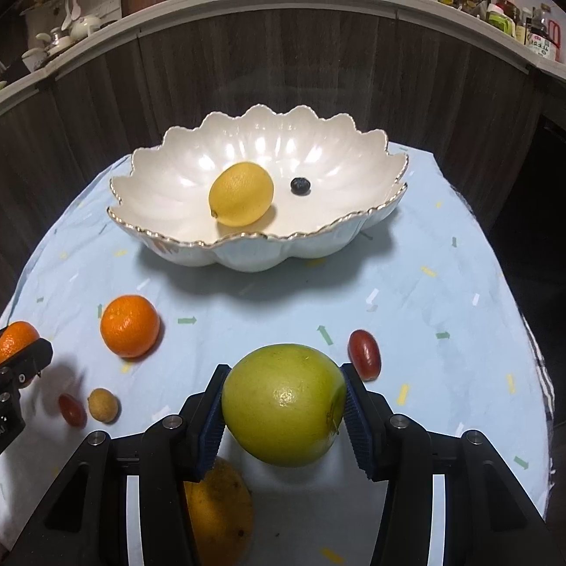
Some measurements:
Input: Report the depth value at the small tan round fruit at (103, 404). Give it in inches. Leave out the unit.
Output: 5.3
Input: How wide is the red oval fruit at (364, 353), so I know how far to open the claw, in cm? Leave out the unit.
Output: 1.9
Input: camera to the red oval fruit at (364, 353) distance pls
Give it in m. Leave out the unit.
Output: 0.157
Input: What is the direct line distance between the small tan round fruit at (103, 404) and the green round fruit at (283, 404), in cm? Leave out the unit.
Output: 13.1
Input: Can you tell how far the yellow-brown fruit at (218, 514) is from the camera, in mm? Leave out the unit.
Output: 92
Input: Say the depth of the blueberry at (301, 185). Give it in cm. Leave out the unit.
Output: 25.7
